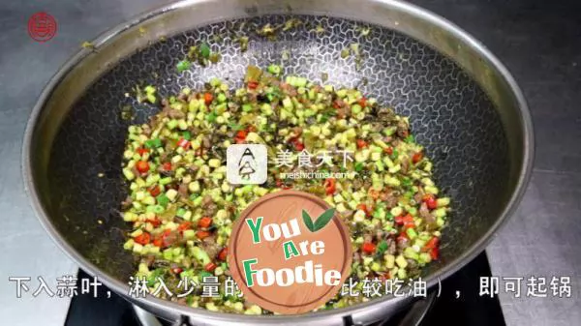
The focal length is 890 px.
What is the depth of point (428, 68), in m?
0.597
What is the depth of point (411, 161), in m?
0.593
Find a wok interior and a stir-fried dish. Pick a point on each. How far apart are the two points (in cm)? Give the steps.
Wok interior: at (311, 54), depth ≈ 62.8 cm
Stir-fried dish: at (282, 123), depth ≈ 61.5 cm
Difference across the image ≈ 5.3 cm
Depth difference = 62.8 - 61.5 = 1.3 cm
Straight-line distance = sqrt(difference across the image^2 + depth difference^2) = sqrt(5.3^2 + 1.3^2) = 5.5 cm
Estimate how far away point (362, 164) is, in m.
0.591
